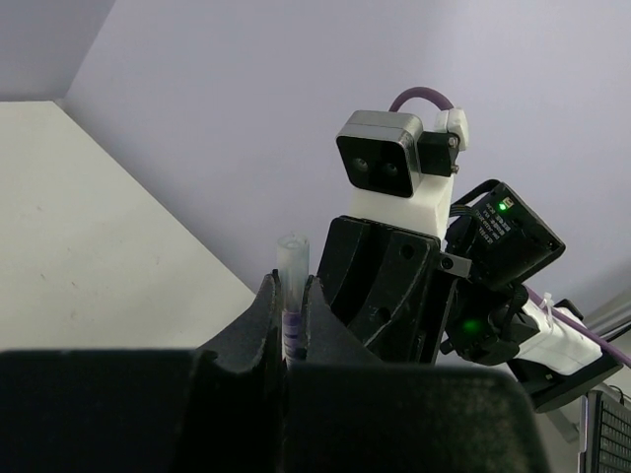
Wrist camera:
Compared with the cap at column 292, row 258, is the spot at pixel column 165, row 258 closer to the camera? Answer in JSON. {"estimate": false}
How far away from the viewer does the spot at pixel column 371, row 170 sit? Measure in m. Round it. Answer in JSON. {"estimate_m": 0.21}
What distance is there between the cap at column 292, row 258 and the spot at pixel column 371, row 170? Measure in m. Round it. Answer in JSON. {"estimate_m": 0.10}
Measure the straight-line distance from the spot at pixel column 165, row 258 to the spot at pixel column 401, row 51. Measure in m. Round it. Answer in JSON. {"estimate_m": 0.52}
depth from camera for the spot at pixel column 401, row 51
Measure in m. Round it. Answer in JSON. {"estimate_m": 0.61}
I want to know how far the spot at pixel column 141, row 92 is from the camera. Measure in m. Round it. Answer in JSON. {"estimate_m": 0.72}
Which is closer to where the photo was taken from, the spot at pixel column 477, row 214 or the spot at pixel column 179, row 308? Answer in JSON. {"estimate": "spot at pixel column 477, row 214"}
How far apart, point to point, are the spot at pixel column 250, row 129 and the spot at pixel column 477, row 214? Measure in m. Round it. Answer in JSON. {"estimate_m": 0.54}
